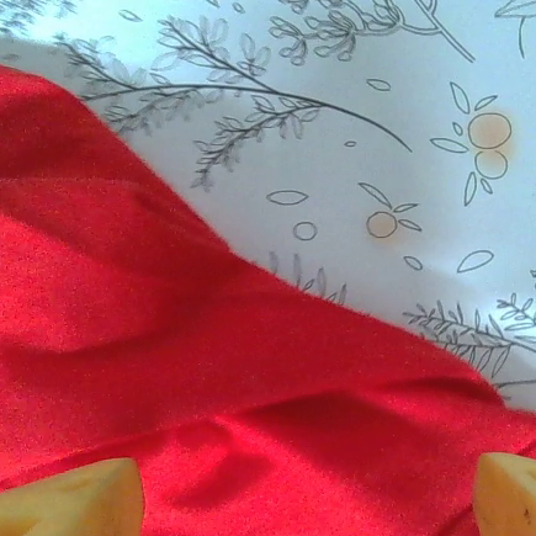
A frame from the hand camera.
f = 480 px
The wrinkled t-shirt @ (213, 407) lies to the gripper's left.
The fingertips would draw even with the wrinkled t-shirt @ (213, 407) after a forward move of 2.5 cm.
